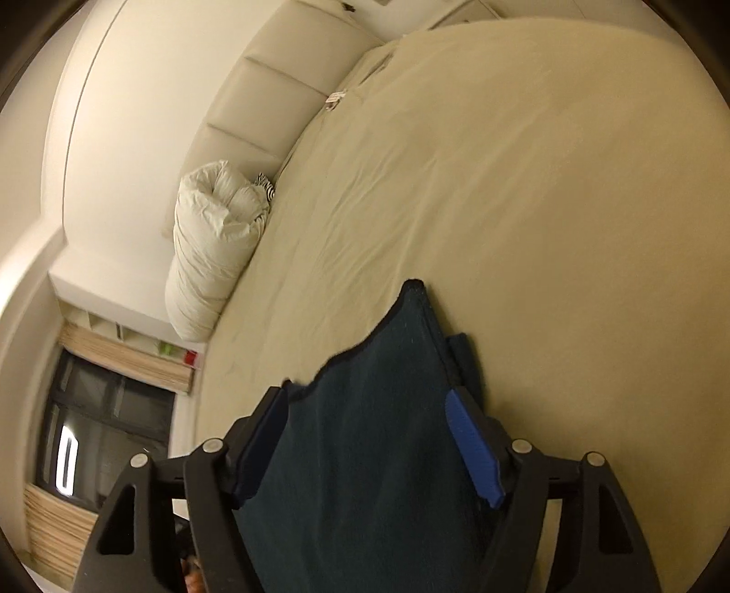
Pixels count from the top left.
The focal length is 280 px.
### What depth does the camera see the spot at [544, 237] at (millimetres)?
130

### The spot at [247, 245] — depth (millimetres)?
1027

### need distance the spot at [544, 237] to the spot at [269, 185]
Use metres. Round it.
1.47

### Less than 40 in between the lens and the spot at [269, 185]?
No.

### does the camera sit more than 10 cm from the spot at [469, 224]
Yes.

